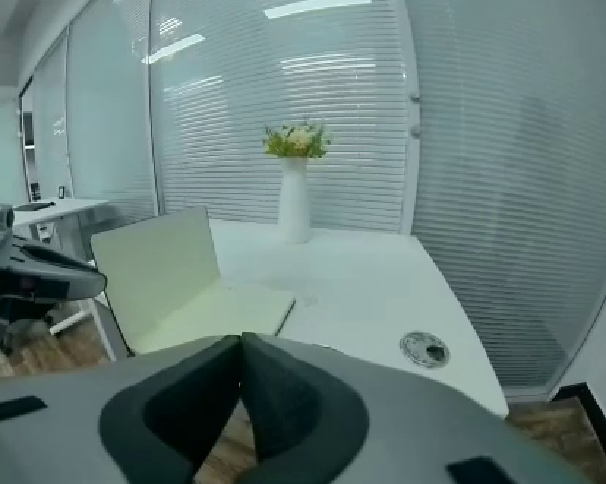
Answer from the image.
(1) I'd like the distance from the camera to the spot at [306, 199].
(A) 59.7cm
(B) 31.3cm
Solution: (A) 59.7cm
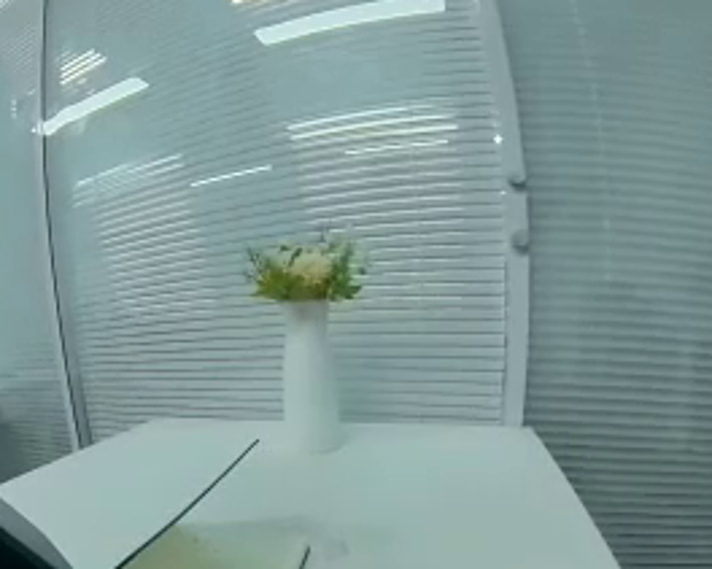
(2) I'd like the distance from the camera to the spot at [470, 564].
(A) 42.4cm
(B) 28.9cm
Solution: (B) 28.9cm
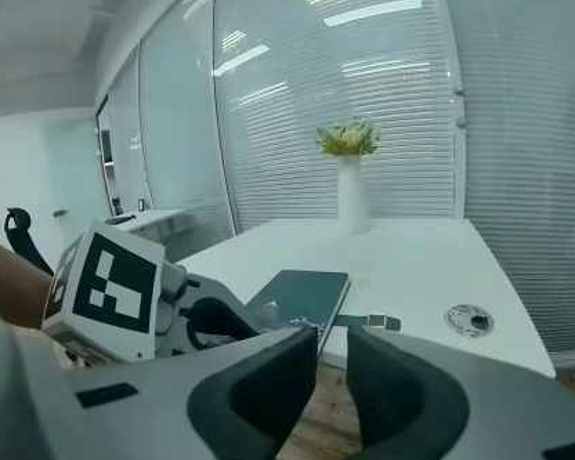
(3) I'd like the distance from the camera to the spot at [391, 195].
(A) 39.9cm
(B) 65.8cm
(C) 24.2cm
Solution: (B) 65.8cm
